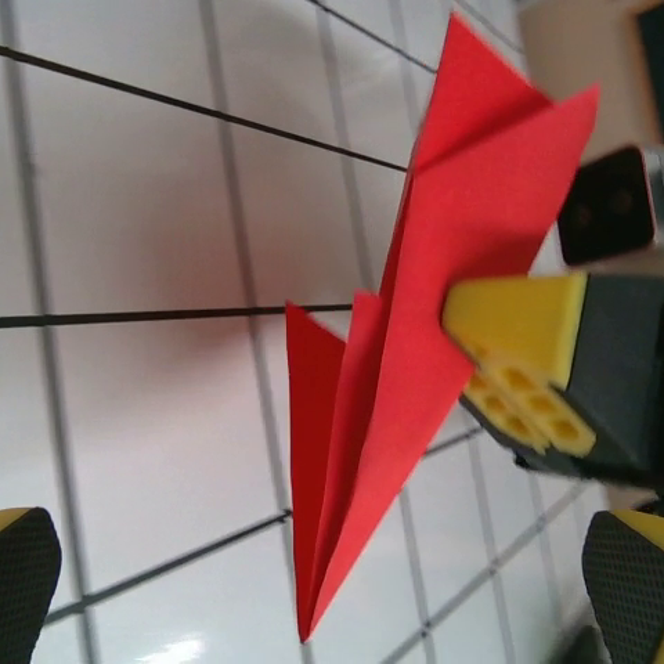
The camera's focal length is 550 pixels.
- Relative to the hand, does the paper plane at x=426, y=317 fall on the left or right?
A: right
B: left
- A: right
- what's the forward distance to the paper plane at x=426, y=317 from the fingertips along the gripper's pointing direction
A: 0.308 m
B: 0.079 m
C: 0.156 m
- B: 0.079 m
